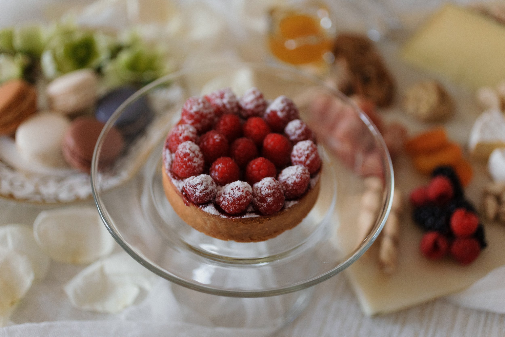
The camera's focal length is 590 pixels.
Find the distance between the glass cake stand seen at (239,259) and the camera. Measure in centimeters. Digits only. 36.3
I want the one farther from the camera, the breadstick seen at (391,237) or the raspberry tart seen at (241,166). breadstick
I'd like to know how much farther the point at (39,0) is than the macaron seen at (87,143) from where the camera is. Measure in centimeters. Digits only. 12.2
Compute the depth of the beige macaron seen at (43,139) in camera coordinates. Measure in centimeters. Digits only. 43.7
I'd like the distance from the camera to the point at (341,184). Measure in centimeters. Digits only. 41.2
Estimate the camera's range to the point at (449,163). Measure in centimeters. Digits only. 46.7
I want to know how far the point at (457,127) is from the camera. Measure in centimeters. Digits only. 51.0
